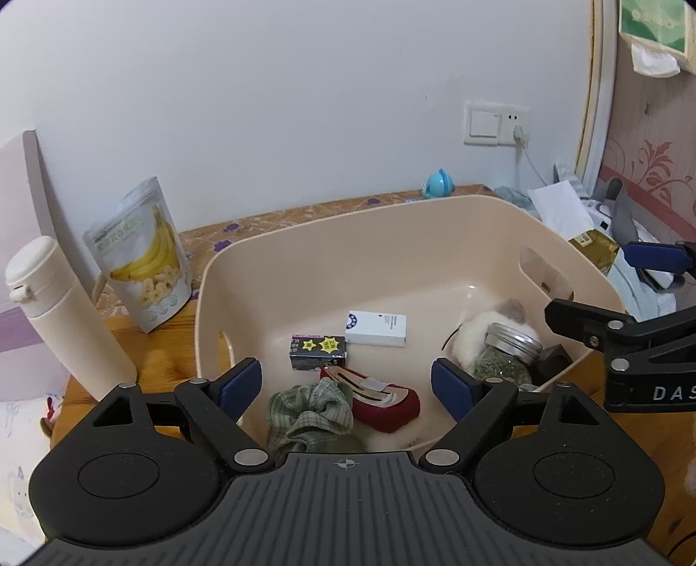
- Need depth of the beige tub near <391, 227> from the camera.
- 30.4 centimeters.
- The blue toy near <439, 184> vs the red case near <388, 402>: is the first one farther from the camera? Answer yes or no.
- Yes.
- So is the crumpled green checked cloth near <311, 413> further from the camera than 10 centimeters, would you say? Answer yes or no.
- Yes.
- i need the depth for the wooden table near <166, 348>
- 32.5 centimeters.
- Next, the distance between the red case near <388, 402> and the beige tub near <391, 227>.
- 16.5 centimeters.
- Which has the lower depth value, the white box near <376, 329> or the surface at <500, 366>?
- The surface at <500, 366>.
